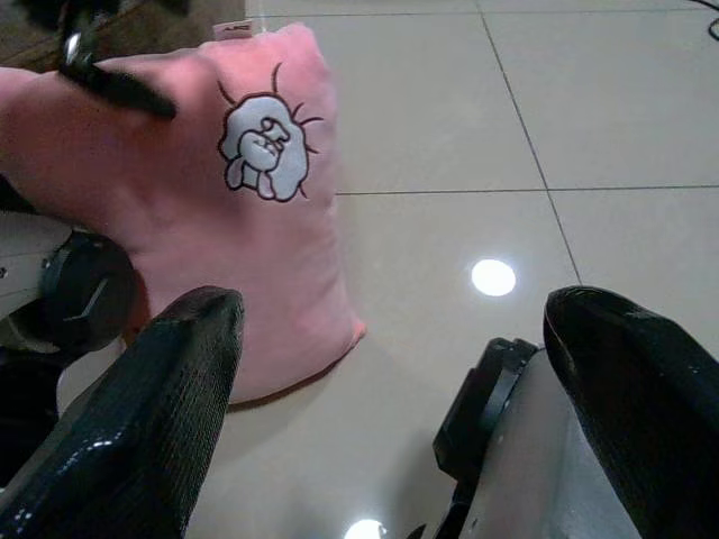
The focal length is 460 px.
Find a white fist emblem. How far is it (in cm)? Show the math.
Position in the image: (264, 146)
Edges: (255, 191), (280, 96)
Span in the image = sqrt((280 - 255)**2 + (191 - 96)**2) = 98 px
Physical span ~ 7.4 cm
Distance = focal length * physical span / span in the image = 460 * 7.4 / 98 = 34.7 cm
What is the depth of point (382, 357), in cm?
56.0
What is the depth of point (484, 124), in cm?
81.6
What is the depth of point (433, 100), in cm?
85.8
